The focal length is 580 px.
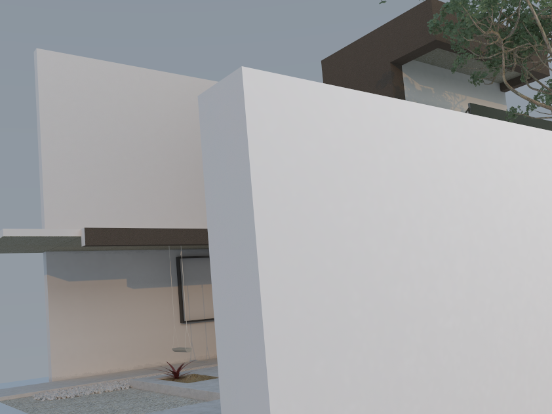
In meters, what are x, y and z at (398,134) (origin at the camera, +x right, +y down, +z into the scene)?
(0.81, -0.48, 3.91)

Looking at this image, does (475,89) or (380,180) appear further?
(475,89)

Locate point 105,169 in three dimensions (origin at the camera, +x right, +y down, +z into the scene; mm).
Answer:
(-3148, -693, 10665)

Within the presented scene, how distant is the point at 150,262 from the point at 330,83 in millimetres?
5011

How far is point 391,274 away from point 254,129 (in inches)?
50.1

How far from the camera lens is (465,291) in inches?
160

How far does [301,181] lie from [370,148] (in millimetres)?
652

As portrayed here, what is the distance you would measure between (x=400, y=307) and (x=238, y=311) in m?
1.10

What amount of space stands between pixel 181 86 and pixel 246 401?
976 centimetres

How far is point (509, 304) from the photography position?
4358 mm

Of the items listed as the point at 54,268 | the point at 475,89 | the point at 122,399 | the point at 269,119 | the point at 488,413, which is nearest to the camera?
the point at 269,119

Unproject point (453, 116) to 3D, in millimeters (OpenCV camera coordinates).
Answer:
(1300, -658, 4331)

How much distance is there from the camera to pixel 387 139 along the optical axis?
3.83 m

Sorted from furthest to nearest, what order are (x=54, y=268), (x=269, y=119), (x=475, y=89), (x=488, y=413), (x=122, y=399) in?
(x=475, y=89) > (x=54, y=268) > (x=122, y=399) > (x=488, y=413) > (x=269, y=119)

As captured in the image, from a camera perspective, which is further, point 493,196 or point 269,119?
point 493,196

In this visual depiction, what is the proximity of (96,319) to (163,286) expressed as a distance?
1446mm

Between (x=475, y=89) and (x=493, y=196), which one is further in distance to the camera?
(x=475, y=89)

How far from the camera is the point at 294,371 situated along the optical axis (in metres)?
3.04

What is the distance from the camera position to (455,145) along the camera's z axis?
14.1 ft

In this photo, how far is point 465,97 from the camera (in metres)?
11.8

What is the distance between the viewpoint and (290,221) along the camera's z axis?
3.22m

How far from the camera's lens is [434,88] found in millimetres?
11221

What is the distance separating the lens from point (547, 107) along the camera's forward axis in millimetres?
7770
